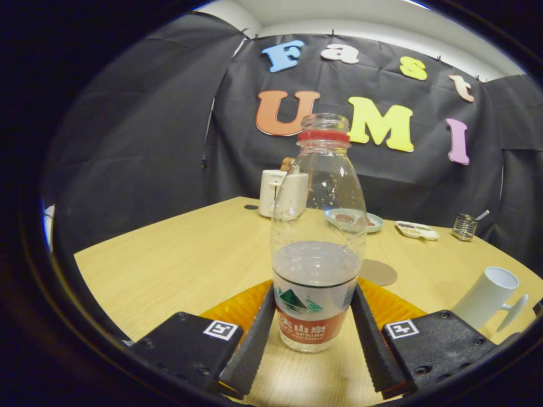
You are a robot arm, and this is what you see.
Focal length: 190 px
(1) Quick one: depth of the round coaster at (378,272)?
Solution: About 0.279 metres.
(2) Please report the distance between the lens and the tray at (417,230).
Solution: About 0.469 metres.
(3) Which one is farther, camera-wise: the spot at (454,295) or the spot at (392,242)?
Solution: The spot at (392,242).
